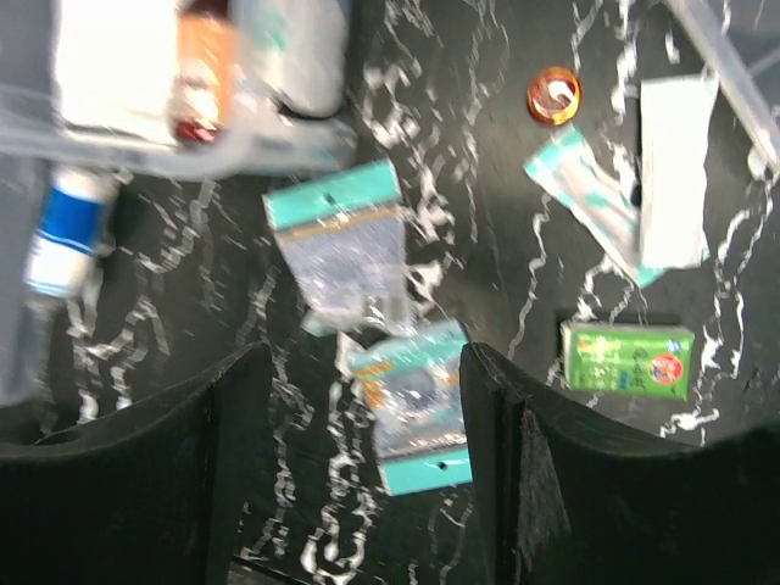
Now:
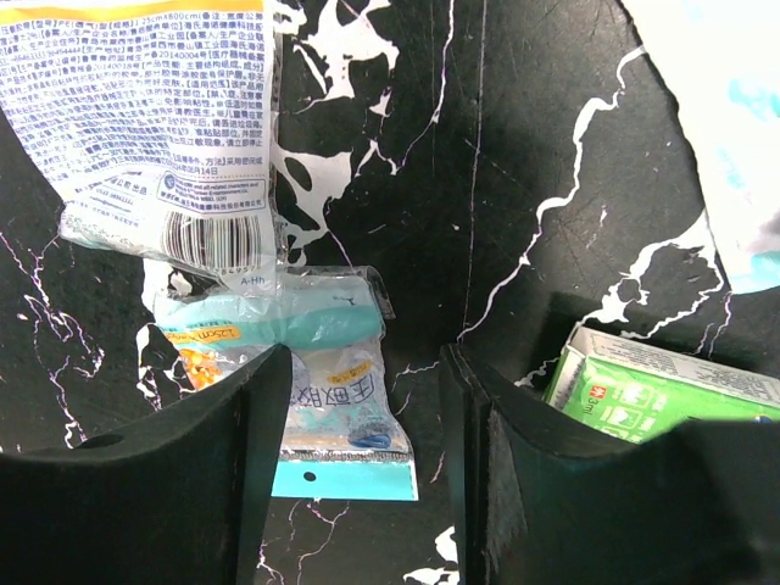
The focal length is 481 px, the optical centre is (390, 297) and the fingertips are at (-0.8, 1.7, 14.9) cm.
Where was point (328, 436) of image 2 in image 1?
[451, 430]
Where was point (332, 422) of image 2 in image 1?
[451, 417]
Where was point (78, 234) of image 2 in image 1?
[317, 323]
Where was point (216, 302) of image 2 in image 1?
[381, 347]
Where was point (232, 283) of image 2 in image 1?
[393, 330]
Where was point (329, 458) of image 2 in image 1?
[454, 449]
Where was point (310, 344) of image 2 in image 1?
[433, 361]
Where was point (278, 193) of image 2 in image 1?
[408, 287]
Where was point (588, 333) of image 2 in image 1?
[574, 323]
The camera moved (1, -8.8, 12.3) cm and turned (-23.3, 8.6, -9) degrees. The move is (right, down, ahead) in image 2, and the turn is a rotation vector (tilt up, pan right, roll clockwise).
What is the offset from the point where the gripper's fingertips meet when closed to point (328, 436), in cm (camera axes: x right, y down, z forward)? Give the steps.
Same point in image 1: (451, 430)
Lens distortion: small
Corrected for the turn = (451, 430) rotated by (23.3, -8.6, 9) degrees = (372, 233)
Shift in y = 233 - 436 = -203 px
Pixels from centre = 233 - 297 = -64 px
Depth = (focal length · move down - pixels from centre · move ahead) / shift = (481 · (-8.8) - (-64) · 12.3) / (-203) = (-4232.8 - (-787.2)) / (-203) = -3445.6 / (-203) = 17.0 cm
Right of the camera = (x - centre x) · depth / focal length = (328 - 390) · 17.0 / 481 = -2.2 cm
Down from the camera = (y - centre y) · depth / focal length = (436 - 297) · 17.0 / 481 = 4.9 cm
Offset = (right, down, depth) - fingertips = (-2.2, 4.9, 17.0) - (-0.8, 1.7, 14.9) = (-1.4, 3.2, 2.1) cm
Is that point where the fingertips would close? no
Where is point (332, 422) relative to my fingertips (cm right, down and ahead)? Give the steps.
Same point in image 1: (451, 417)
Lens distortion: small
Corrected for the turn = (451, 417) rotated by (23.3, -8.6, 9) degrees = (374, 221)
Shift in y = 221 - 422 = -201 px
Pixels from centre = 221 - 297 = -76 px
Depth = (focal length · move down - pixels from centre · move ahead) / shift = (481 · (-8.8) - (-76) · 12.3) / (-201) = (-4232.8 - (-934.8)) / (-201) = -3298 / (-201) = 16.4 cm
Right of the camera = (x - centre x) · depth / focal length = (332 - 390) · 16.4 / 481 = -2.0 cm
Down from the camera = (y - centre y) · depth / focal length = (422 - 297) · 16.4 / 481 = 4.3 cm
Offset = (right, down, depth) - fingertips = (-2.0, 4.3, 16.4) - (-0.8, 1.7, 14.9) = (-1.2, 2.6, 1.5) cm
Is that point where the fingertips would close? no
